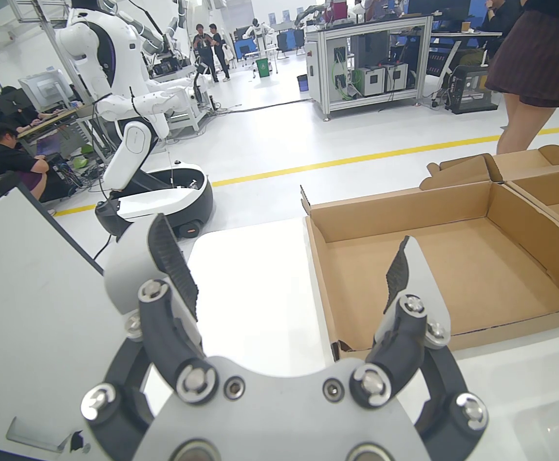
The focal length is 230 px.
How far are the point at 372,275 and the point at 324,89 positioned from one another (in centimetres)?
288.4

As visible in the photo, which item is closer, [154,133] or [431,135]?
[154,133]

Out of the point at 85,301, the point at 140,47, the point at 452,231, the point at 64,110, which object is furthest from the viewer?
the point at 64,110

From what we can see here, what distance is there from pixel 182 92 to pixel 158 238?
118.3 centimetres

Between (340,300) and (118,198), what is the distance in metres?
1.744

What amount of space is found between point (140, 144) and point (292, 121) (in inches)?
83.29

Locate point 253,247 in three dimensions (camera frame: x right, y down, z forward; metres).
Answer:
(-0.049, 0.032, 0.450)

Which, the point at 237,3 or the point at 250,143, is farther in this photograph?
the point at 237,3

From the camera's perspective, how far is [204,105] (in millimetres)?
3677

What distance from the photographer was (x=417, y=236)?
385mm

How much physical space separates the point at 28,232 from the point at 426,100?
3679mm

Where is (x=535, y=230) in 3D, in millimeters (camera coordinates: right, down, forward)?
(359, 0, 296)

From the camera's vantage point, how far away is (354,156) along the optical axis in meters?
2.058

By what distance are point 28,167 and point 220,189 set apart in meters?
1.908

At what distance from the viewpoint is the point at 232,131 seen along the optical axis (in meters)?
3.091

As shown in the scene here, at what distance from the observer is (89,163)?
120.07 inches

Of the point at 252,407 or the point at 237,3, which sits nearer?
the point at 252,407

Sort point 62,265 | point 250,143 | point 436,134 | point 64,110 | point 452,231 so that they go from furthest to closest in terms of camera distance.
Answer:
point 64,110
point 250,143
point 436,134
point 62,265
point 452,231

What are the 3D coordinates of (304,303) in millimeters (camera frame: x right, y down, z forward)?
(37, 110, 352)

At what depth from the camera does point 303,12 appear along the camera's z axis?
10.370 feet

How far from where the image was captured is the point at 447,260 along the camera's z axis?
34.0cm

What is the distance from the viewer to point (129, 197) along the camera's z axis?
4.849ft

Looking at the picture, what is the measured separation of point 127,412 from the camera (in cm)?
6.3
